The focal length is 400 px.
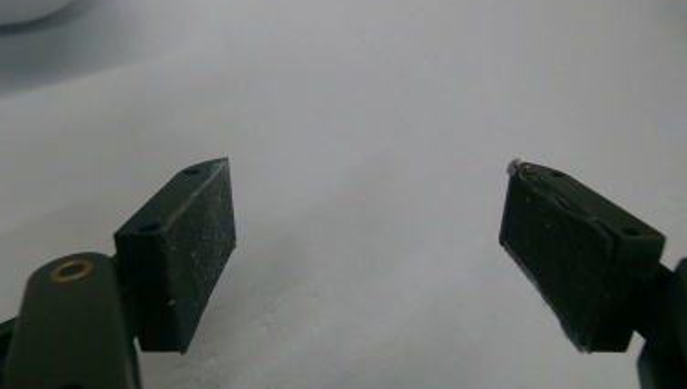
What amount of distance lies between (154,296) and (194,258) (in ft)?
0.038

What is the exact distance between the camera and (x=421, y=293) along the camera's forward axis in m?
0.147

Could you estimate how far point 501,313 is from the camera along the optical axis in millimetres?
153

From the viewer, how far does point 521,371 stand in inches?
5.66

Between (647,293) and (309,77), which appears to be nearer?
(647,293)

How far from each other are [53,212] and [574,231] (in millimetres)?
147

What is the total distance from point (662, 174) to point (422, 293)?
0.572 feet

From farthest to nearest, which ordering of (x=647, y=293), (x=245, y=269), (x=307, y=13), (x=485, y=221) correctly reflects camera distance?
(x=307, y=13), (x=485, y=221), (x=245, y=269), (x=647, y=293)

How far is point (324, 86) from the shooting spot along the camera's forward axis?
0.181 metres

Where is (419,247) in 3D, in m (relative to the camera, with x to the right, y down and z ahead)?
(0.030, 0.021, 0.156)

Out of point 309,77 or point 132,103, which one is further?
point 309,77

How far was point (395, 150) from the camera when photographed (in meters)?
0.175

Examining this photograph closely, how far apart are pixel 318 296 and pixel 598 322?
0.085m

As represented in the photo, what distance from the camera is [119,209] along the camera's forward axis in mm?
133

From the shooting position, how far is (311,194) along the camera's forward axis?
154 millimetres

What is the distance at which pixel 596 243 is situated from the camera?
0.242 ft

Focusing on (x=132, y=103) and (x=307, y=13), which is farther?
(x=307, y=13)

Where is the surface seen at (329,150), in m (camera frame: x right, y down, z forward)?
(-0.006, -0.018, 0.165)

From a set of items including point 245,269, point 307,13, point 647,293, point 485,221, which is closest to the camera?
point 647,293

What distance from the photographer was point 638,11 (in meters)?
0.302

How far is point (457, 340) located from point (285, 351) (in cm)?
6.2

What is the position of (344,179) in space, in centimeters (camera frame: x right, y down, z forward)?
(0.0, -0.6, 16.1)

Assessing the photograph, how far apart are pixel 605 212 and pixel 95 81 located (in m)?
0.171
